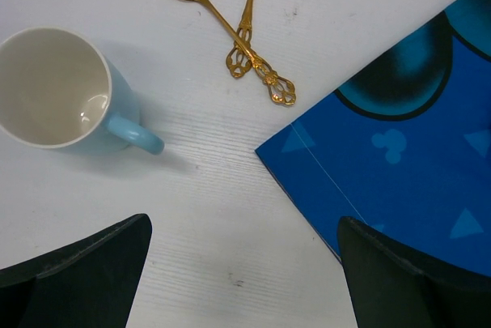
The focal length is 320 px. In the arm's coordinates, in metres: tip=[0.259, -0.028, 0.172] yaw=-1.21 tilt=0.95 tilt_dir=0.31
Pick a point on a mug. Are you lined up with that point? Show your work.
Mug: at (67, 101)
Going straight down, the gripper lands at: (237, 214)
Error right in the image ≈ -0.150 m
Error up in the image ≈ 0.097 m
Image right, in the arm's axes = (cos(yaw), sin(yaw)) = (cos(-1.21), sin(-1.21)) = (0.353, -0.936)
Image up, in the arm's axes = (-sin(yaw), cos(yaw)) = (0.936, 0.353)
Move = error right · image right + error up · image up = -0.150 · (0.353, -0.936) + 0.097 · (0.936, 0.353) = (0.038, 0.175) m
New position = tip + move = (0.259, -0.028) + (0.038, 0.175) = (0.297, 0.147) m
Length of the move = √(0.038² + 0.175²) = 0.179 m
Lined up (within 0.02 m)? 0.179 ≥ 0.02, so no
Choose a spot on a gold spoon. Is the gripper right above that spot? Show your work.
Gold spoon: at (281, 89)
Going straight down, the gripper lands at: (237, 214)
Error right in the image ≈ 0.041 m
Error up in the image ≈ 0.123 m
Image right, in the arm's axes = (cos(yaw), sin(yaw)) = (cos(-1.21), sin(-1.21)) = (0.353, -0.936)
Image up, in the arm's axes = (-sin(yaw), cos(yaw)) = (0.936, 0.353)
Move = error right · image right + error up · image up = 0.041 · (0.353, -0.936) + 0.123 · (0.936, 0.353) = (0.130, 0.005) m
New position = tip + move = (0.259, -0.028) + (0.130, 0.005) = (0.389, -0.023) m
Length of the move = √(0.130² + 0.005²) = 0.130 m
Lined up (within 0.02 m)? 0.130 ≥ 0.02, so no
